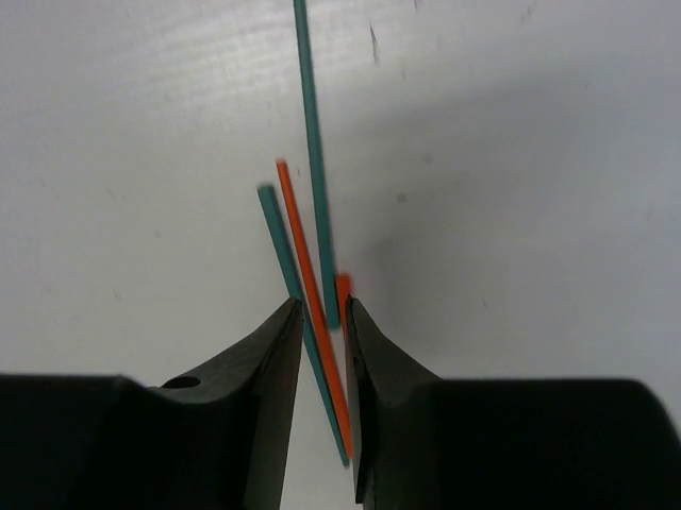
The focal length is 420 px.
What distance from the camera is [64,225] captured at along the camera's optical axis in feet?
0.710

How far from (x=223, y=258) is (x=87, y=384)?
190mm

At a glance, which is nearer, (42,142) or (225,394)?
(225,394)

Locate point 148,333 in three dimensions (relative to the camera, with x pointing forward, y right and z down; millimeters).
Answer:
(240, -112, 42)

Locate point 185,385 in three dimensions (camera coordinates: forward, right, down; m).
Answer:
(0.073, -0.027, 0.022)

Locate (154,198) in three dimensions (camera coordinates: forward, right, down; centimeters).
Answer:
(20.9, -9.4, -3.2)

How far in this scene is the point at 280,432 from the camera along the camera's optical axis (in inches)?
4.48

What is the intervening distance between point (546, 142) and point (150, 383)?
256mm

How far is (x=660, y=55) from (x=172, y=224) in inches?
9.27

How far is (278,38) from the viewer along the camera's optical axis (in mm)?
179

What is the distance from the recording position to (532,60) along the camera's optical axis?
7.00 inches

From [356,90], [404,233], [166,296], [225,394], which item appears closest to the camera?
[225,394]

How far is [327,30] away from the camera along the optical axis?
0.177 m

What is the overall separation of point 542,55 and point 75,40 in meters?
0.204

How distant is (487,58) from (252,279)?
0.154 m

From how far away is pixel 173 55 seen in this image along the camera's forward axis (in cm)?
18.3

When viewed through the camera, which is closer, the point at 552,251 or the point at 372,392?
the point at 372,392

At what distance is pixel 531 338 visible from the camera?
0.756ft

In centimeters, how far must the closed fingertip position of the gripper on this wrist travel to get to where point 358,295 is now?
7.7

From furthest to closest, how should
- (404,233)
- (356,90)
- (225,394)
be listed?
(404,233) > (356,90) > (225,394)

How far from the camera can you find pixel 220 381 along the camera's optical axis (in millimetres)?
75

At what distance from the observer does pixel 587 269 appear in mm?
213

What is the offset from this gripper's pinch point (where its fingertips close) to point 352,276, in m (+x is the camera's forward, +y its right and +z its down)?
(0.071, 0.013, -0.008)

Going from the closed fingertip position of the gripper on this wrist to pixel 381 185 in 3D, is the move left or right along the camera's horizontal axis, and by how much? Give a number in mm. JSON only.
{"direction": "right", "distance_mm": 26}

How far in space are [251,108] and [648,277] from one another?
21.7cm

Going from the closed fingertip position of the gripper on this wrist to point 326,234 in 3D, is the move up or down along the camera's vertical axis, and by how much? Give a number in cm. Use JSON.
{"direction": "up", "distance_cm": 3.0}
